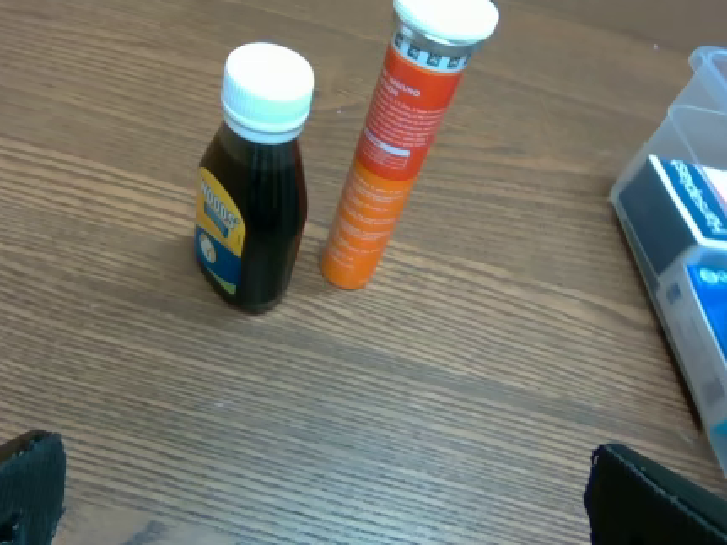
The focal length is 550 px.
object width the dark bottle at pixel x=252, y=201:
40 mm
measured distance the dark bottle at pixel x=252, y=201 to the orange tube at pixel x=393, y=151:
56 mm
